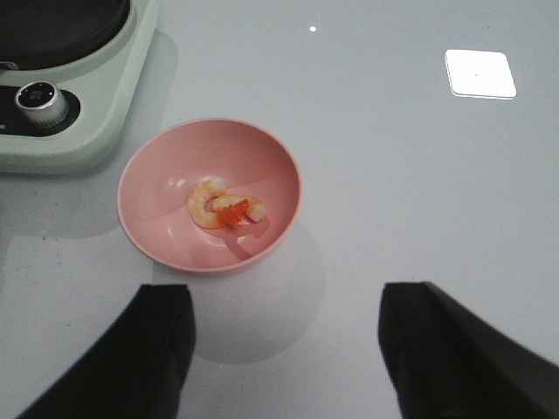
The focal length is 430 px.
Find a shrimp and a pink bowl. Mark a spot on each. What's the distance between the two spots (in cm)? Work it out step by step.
Shrimp: at (212, 188), depth ≈ 35.9 cm
Pink bowl: at (233, 150), depth ≈ 36.1 cm
Gap across the image ≈ 3.6 cm
Depth gap = 36.1 − 35.9 = 0.2 cm
Straight-line distance = √(gap across the image² + depth gap²) = √(3.6² + 0.2²) = 3.6 cm
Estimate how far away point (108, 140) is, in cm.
35.5
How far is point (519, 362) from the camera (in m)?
0.08
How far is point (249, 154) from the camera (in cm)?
35.9
